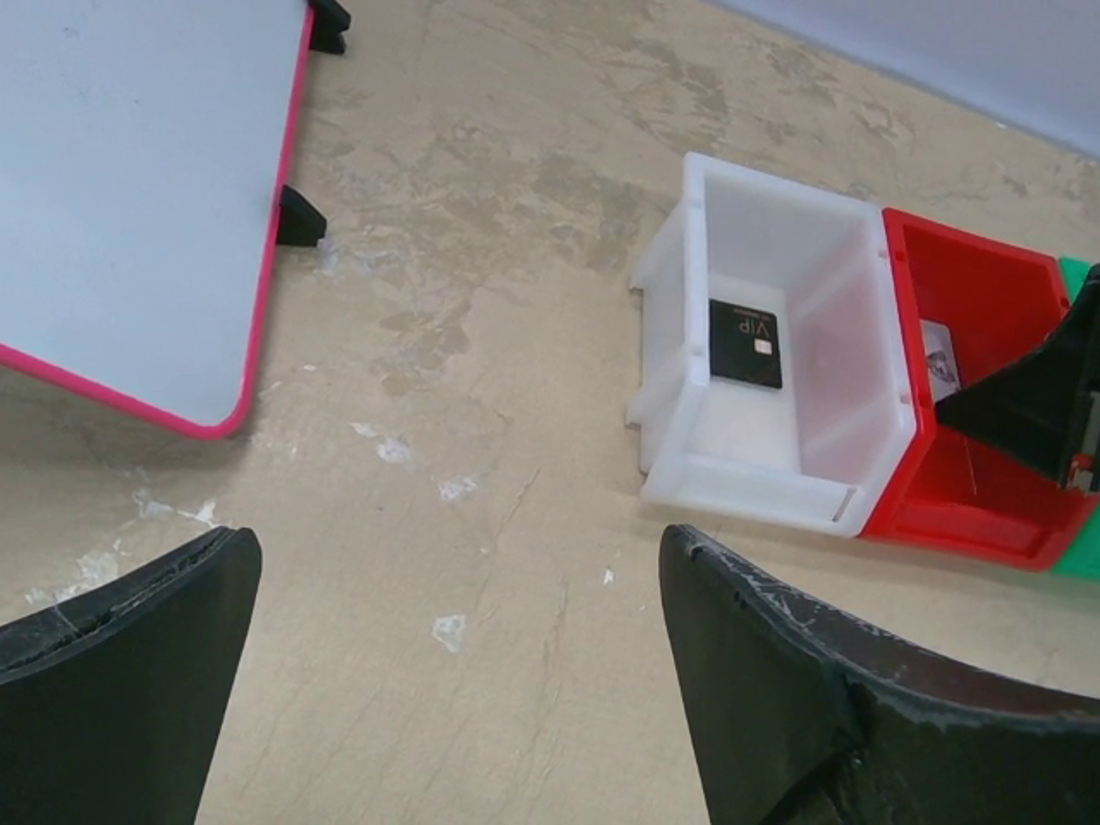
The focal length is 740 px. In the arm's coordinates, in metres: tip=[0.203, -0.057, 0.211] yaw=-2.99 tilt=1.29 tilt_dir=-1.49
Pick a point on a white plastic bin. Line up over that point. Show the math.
White plastic bin: pixel (738, 262)
Going straight down, the gripper lands at: (363, 672)
Gap right in the picture ≈ 0.206 m
Gap up in the picture ≈ 0.244 m
Picture right, in the arm's axes = (cos(yaw), sin(yaw)) = (cos(-2.99), sin(-2.99)) = (-0.989, -0.151)
Picture up, in the arm's axes = (-sin(yaw), cos(yaw)) = (0.151, -0.989)
Move = gap right × picture right + gap up × picture up = 0.206 × (-0.989, -0.151) + 0.244 × (0.151, -0.989) = (-0.167, -0.272) m
Goal = tip + move = (0.203, -0.057) + (-0.167, -0.272) = (0.036, -0.329) m
Distance to move = √((-0.167)² + (-0.272)²) = 0.319 m
Lined up already (within 0.02 m)? 0.319 ≥ 0.02, so no
